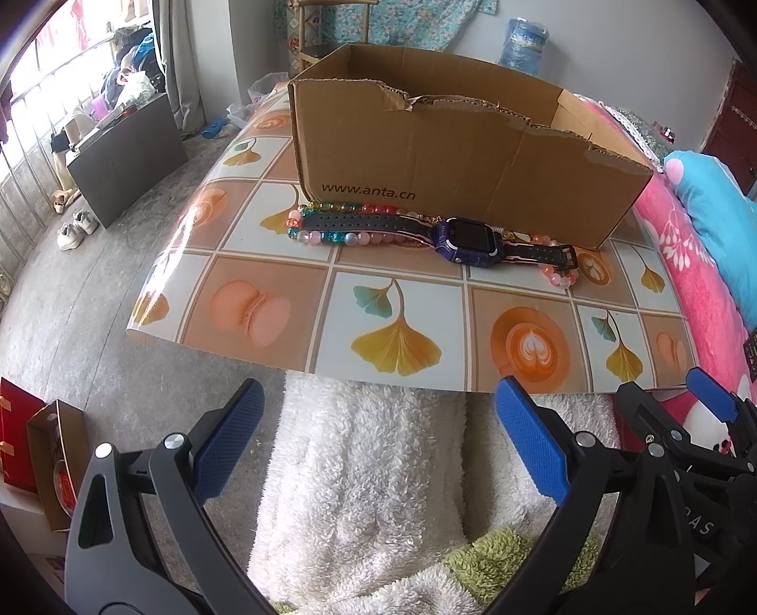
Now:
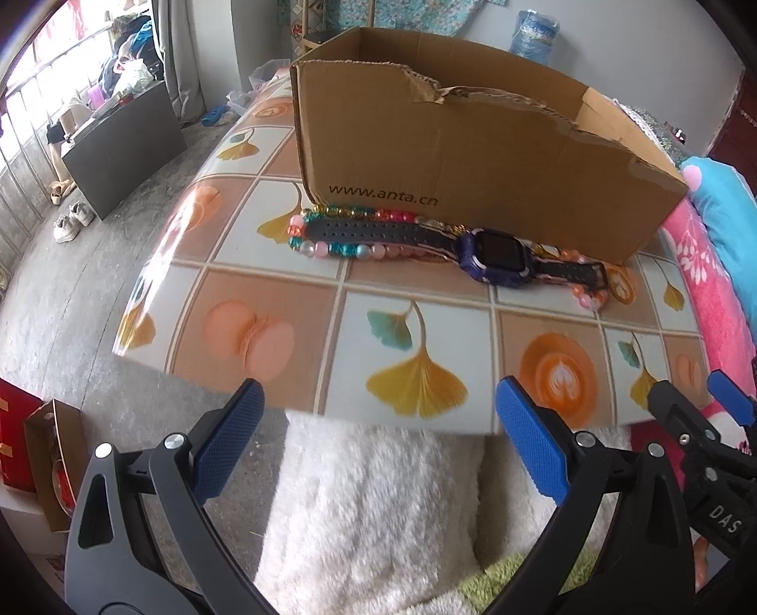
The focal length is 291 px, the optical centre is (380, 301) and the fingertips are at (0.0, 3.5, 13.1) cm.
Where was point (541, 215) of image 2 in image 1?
[510, 204]
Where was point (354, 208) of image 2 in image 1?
[343, 203]
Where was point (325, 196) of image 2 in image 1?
[318, 193]
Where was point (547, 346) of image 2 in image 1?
[518, 318]
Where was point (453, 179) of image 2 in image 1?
[426, 175]
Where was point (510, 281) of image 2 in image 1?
[481, 261]
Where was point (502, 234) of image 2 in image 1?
[474, 222]
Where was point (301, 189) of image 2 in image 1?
[298, 189]
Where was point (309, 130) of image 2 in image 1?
[305, 138]
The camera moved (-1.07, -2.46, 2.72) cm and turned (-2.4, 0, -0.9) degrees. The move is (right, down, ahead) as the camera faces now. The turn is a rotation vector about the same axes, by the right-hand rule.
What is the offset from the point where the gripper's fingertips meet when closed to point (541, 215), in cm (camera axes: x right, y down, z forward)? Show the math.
Same point in image 1: (510, 204)
Lens distortion: too large to triangulate
Estimated depth ≈ 18.6 cm
Right of the camera ≈ 12.0 cm
Down from the camera ≈ -6.4 cm
Offset = (right, down, depth) - fingertips = (12.0, -6.4, 18.6) - (0.0, 3.5, 13.1) = (12.0, -9.9, 5.5) cm
Is that point where the fingertips would close? no
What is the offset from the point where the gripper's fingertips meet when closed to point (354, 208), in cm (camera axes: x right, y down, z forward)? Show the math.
Same point in image 1: (343, 203)
Lens distortion: too large to triangulate
Estimated depth ≈ 20.3 cm
Right of the camera ≈ -1.9 cm
Down from the camera ≈ -6.8 cm
Offset = (right, down, depth) - fingertips = (-1.9, -6.8, 20.3) - (0.0, 3.5, 13.1) = (-1.9, -10.3, 7.2) cm
Is that point where the fingertips would close? no
